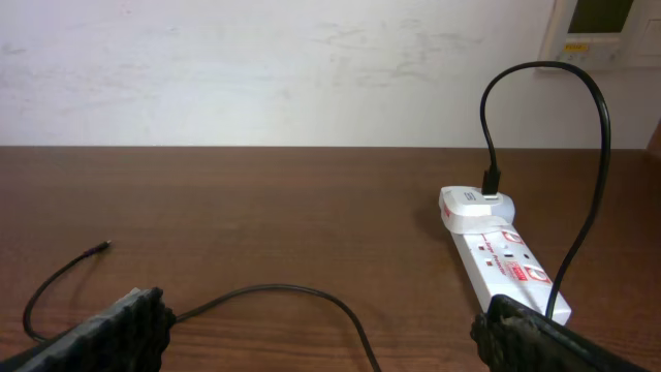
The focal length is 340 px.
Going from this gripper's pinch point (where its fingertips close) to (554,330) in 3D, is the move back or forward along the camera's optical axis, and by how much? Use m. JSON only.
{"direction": "back", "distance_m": 0.026}

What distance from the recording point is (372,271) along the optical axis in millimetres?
346

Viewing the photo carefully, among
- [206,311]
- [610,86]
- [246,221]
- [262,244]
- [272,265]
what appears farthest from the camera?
[610,86]

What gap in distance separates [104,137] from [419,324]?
25.58 inches

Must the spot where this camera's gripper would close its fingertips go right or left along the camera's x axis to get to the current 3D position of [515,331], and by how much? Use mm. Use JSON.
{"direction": "right", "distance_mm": 45}

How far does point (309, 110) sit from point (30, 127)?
1.748ft

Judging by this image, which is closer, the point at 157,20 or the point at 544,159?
the point at 157,20

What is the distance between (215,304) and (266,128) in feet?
1.242

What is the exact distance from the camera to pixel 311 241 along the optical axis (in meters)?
0.389

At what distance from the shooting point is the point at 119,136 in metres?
0.635

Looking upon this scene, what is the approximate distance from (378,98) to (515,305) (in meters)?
0.542

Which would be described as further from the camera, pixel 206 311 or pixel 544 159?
pixel 544 159

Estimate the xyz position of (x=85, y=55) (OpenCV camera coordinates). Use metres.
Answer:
(-0.412, -0.220, 0.564)

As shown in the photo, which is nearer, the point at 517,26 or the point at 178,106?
the point at 517,26

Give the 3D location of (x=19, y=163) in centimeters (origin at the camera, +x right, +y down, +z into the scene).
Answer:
(-53.8, -3.7, 57.9)

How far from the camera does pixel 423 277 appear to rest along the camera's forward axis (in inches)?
13.31

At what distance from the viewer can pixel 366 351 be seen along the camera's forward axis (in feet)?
0.874

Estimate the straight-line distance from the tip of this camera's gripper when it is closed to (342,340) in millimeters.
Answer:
205

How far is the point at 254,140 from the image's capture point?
632 mm

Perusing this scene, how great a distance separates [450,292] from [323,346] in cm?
13.4

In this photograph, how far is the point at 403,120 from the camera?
608 mm

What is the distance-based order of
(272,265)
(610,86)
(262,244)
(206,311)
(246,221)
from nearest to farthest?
1. (206,311)
2. (272,265)
3. (262,244)
4. (246,221)
5. (610,86)

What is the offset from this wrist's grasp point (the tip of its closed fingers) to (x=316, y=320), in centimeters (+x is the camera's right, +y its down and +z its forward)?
(-0.9, 8.5, 19.9)

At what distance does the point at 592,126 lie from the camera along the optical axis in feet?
1.980

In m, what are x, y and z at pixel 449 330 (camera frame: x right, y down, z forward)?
(0.104, 0.124, 0.285)

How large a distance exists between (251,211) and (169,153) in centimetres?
27.1

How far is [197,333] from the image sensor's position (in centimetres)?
28.3
